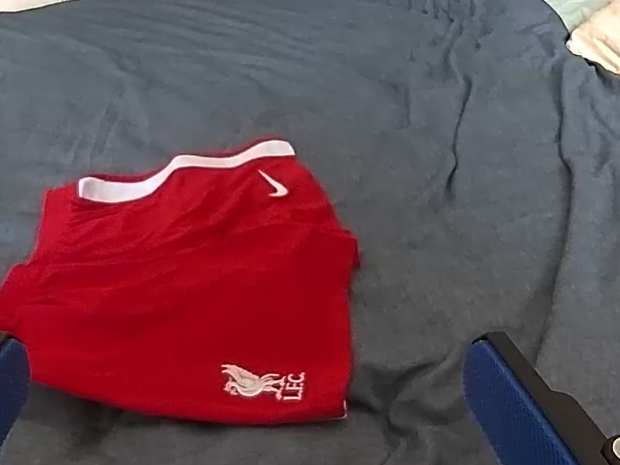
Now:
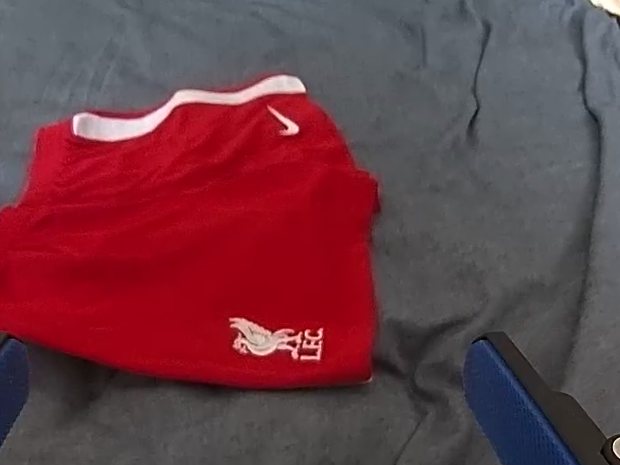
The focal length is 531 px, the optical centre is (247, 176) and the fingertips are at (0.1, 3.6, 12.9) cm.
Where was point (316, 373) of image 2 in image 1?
[297, 410]
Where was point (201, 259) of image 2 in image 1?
[196, 312]
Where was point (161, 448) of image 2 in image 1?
out of view
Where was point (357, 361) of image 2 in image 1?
[334, 401]
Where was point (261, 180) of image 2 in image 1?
[251, 240]
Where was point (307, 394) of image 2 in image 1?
[289, 430]
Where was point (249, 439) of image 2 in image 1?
out of view
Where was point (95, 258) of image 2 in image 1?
[101, 311]
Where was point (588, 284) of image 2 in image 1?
[549, 325]
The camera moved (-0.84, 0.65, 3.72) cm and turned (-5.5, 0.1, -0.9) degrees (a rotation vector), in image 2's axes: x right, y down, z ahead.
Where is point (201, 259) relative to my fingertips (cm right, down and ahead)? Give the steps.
In image 1: (196, 312)
Lens distortion: small
With the camera's turn undone = (196, 312) rotated by (5.5, -0.1, 0.9) degrees = (194, 258)
Shift in x = 194 − 201 = -7 px, too small to triangulate
Depth by eye ≈ 31.0 cm
Right of the camera = (x − centre x) × depth ÷ focal length = (201 − 247) × 31.0 ÷ 531 = -2.7 cm
Down from the camera = (y − centre y) × depth ÷ focal length = (259 − 176) × 31.0 ÷ 531 = 4.8 cm
Offset = (right, down, depth) − fingertips = (-2.7, 4.8, 31.0) − (0.1, 3.6, 12.9) = (-2.8, 1.2, 18.1) cm
Between the fingers? no
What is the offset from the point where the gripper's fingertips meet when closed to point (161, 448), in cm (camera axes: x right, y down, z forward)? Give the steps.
In image 1: out of view, so can't triangulate
Depth by eye ≈ 21.4 cm
Right of the camera ≈ -3.9 cm
Down from the camera ≈ 12.2 cm
Offset = (right, down, depth) − fingertips = (-3.9, 12.2, 21.4) − (0.1, 3.6, 12.9) = (-4.0, 8.6, 8.5) cm
Between the fingers? no
